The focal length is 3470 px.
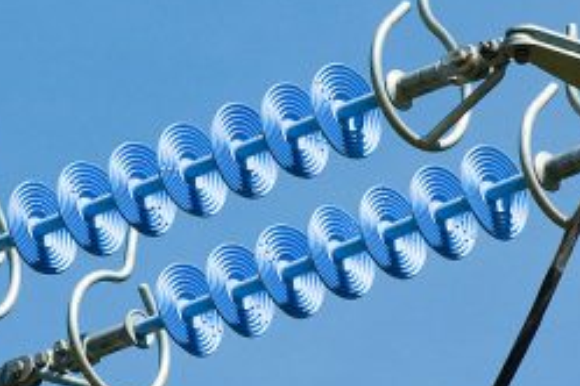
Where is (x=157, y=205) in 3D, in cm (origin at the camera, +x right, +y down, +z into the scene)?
(-44, 4, 1153)

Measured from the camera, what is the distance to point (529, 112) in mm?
10369

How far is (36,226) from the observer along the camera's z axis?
11.5 m

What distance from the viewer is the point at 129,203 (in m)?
11.5

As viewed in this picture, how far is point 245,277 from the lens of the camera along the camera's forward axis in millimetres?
11482

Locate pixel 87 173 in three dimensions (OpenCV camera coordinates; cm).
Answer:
(-68, -7, 1161)

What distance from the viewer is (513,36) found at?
10276 mm

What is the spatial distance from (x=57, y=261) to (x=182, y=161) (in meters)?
0.57

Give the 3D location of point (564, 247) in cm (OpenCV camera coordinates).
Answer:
(78, 16, 988)

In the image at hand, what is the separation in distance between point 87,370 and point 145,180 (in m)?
0.71

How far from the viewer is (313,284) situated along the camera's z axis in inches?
449

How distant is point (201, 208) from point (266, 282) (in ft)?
1.07

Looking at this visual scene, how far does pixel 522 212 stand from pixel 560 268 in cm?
115

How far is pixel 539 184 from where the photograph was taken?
33.7 ft

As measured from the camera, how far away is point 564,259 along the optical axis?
9.82 metres

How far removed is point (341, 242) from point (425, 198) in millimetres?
389

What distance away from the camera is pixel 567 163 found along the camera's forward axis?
34.2ft

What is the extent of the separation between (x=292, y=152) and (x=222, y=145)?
0.96 feet
